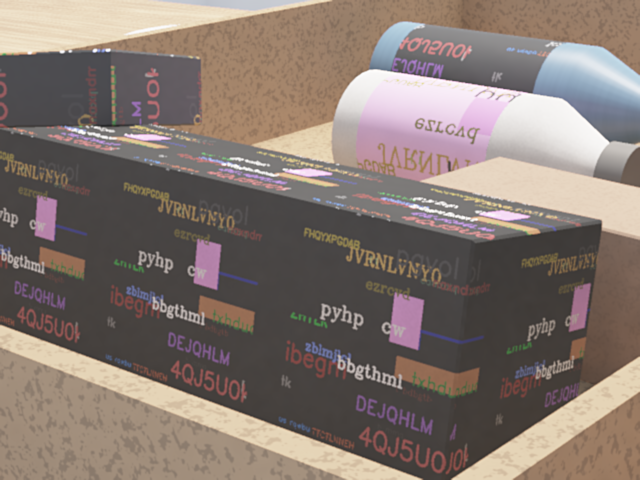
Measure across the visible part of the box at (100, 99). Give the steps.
Physical size ≈ 2.8 cm
Opposite edges: (100, 50), (101, 126)
Size in the image = √((101 − 100)² + (126 − 50)²) = 76 px
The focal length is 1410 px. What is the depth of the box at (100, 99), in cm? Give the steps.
Depth = focal length × physical size / size in the image = 1410 × 2.8 / 76 = 51.9 cm
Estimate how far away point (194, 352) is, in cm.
43.4
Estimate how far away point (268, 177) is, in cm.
43.8
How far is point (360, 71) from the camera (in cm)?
85.0
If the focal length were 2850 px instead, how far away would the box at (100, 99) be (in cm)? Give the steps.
Depth = focal length × physical size / size in the image = 2850 × 2.8 / 76 = 105.0 cm
